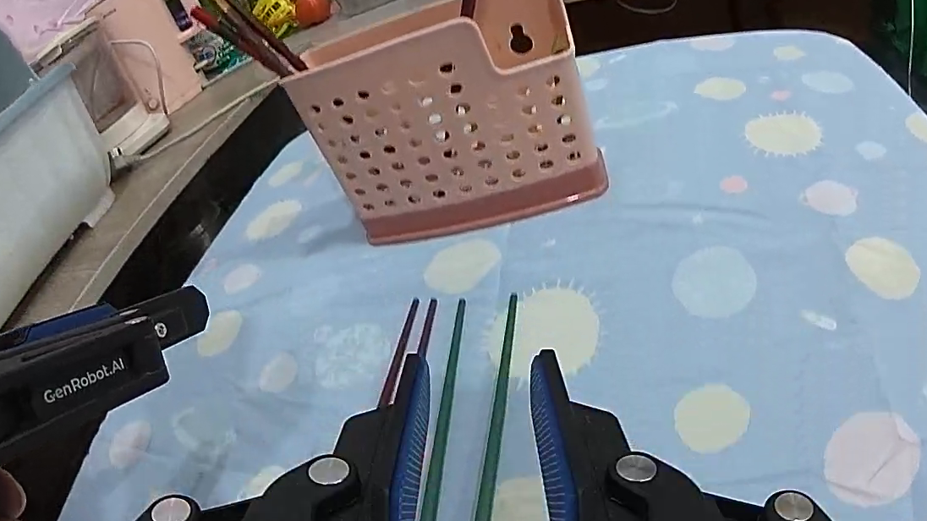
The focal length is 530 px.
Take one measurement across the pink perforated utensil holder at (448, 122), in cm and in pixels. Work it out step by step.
True span ~ 15.7 cm
Edges: (414, 12), (474, 228)
Span in pixels = sqrt((474 - 414)**2 + (228 - 12)**2) = 224 px
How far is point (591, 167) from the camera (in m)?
0.34
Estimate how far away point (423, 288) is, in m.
0.34
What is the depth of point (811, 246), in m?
0.25
